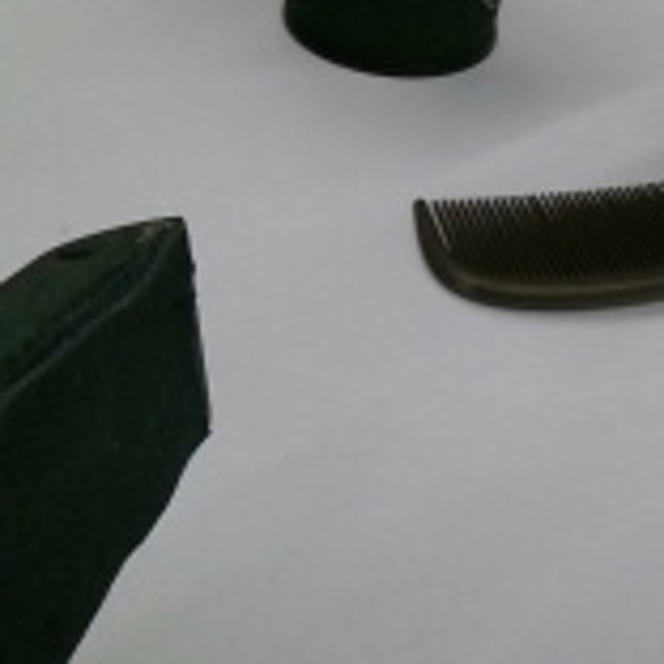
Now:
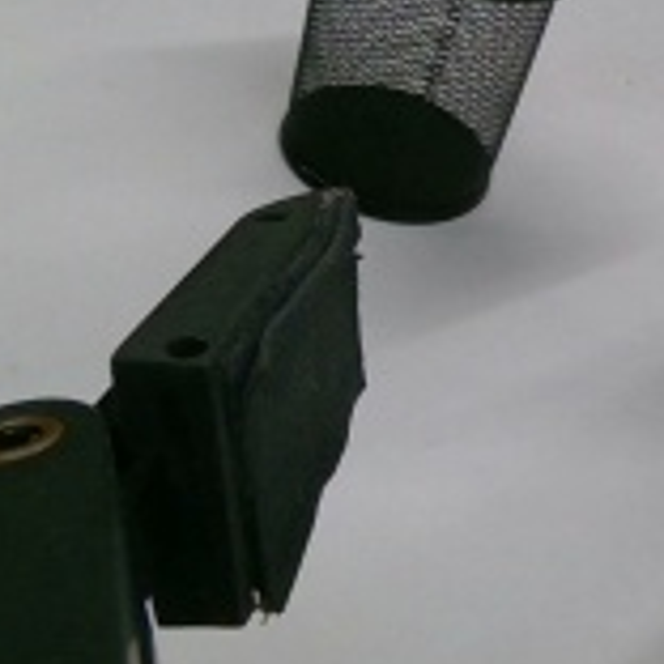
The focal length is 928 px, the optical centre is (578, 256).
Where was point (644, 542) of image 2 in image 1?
out of view
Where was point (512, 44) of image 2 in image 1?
out of view
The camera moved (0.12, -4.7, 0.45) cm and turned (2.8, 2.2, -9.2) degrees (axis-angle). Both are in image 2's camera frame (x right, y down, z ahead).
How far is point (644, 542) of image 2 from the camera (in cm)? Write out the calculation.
In image 1: out of view, so can't triangulate
Estimated depth ≈ 26.9 cm
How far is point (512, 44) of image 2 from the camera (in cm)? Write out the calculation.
In image 1: out of view, so can't triangulate
Estimated depth ≈ 30.4 cm
